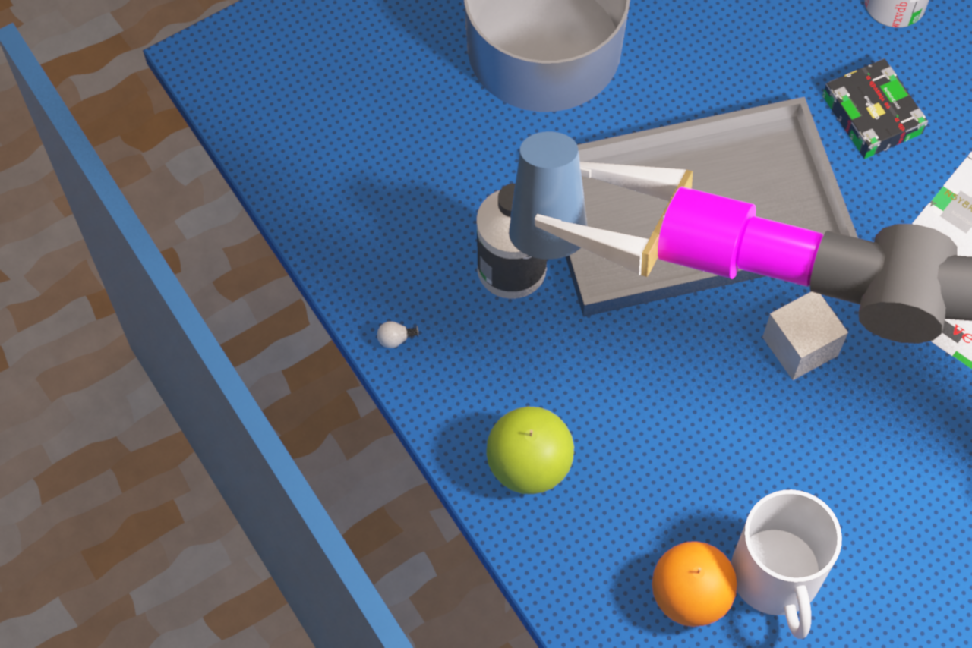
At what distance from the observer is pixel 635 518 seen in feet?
5.540

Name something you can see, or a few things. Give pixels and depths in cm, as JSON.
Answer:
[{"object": "bottle", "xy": [499, 253], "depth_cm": 170.5}, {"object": "cup", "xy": [547, 194], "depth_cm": 142.2}]

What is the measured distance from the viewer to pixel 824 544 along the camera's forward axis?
1627 mm

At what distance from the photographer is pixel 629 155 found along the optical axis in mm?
1855

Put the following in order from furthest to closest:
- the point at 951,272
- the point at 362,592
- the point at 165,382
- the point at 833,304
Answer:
the point at 165,382
the point at 833,304
the point at 362,592
the point at 951,272

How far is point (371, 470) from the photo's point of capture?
2.378 metres

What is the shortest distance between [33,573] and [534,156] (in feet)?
3.893

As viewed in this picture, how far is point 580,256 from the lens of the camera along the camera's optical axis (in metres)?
1.804

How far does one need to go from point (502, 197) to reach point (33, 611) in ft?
3.248

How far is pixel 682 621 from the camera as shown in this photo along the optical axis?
1606 mm

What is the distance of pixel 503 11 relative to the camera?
1.931 metres

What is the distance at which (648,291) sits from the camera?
5.783 feet

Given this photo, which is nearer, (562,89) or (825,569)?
(825,569)

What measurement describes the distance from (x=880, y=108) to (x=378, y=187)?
0.525m

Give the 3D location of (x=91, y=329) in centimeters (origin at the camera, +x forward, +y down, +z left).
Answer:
(246.6, 0.8, 54.3)

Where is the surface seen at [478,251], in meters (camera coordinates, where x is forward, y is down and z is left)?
(1.747, -0.071, 0.007)

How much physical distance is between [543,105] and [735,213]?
1.695ft

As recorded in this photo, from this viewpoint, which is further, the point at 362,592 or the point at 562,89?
the point at 562,89
